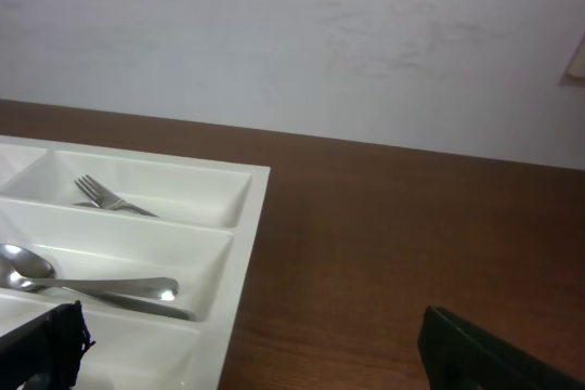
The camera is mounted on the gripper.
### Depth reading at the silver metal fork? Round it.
Roughly 17 inches

